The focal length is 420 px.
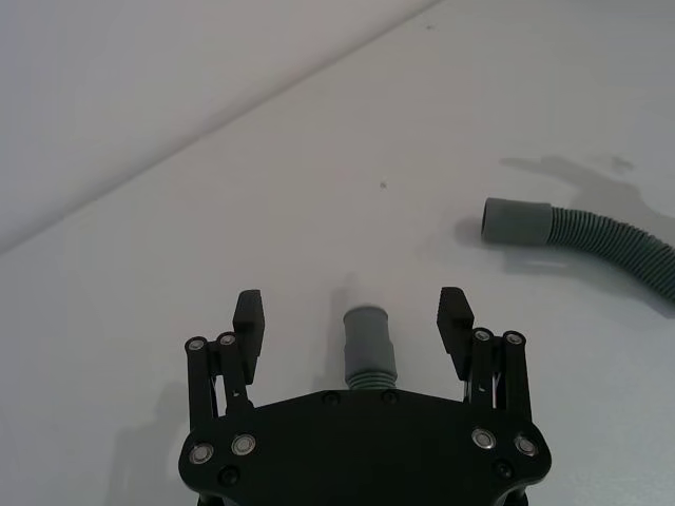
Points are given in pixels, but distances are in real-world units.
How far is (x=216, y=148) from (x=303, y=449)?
0.271 m

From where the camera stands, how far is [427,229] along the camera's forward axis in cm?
27.8

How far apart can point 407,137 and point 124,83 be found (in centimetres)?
21.2

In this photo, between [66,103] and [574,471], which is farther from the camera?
[66,103]

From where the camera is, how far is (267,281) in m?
0.240

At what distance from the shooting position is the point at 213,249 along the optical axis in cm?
25.3

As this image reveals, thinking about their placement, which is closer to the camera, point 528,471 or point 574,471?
point 528,471

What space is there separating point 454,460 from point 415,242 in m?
0.189

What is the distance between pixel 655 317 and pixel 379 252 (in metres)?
0.170

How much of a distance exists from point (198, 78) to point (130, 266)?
0.529 ft

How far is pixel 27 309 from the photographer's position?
0.716ft

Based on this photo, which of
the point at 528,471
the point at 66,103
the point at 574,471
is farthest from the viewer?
the point at 66,103

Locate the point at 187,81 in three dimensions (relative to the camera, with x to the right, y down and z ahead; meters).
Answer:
(-0.112, -0.130, 0.309)

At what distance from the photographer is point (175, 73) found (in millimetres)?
297

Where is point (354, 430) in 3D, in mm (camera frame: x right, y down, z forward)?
(4, 41, 96)

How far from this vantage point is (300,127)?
0.342 meters

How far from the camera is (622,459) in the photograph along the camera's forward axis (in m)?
0.192

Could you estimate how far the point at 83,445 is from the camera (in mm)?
177

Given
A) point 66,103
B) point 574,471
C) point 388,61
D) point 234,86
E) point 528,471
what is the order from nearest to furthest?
1. point 528,471
2. point 574,471
3. point 66,103
4. point 234,86
5. point 388,61

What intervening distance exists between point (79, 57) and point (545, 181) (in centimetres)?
32.9

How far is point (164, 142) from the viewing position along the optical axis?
1.032 feet

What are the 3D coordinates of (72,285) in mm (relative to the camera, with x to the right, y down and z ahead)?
(-148, 17, 230)
